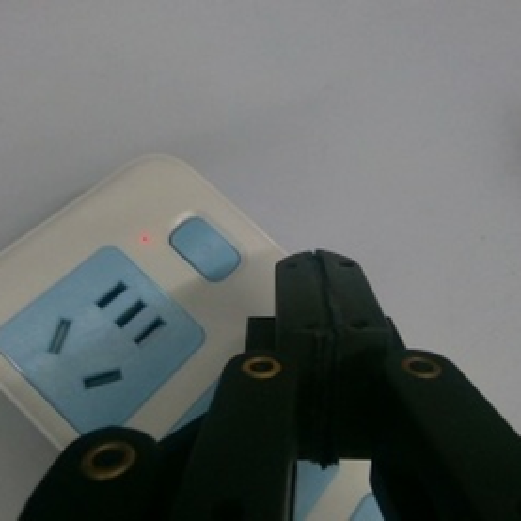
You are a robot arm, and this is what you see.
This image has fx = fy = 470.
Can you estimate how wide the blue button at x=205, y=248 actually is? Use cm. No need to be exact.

1cm.

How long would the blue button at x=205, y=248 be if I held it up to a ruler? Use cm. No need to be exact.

2cm.

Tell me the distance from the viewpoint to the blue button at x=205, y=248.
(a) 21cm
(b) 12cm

b

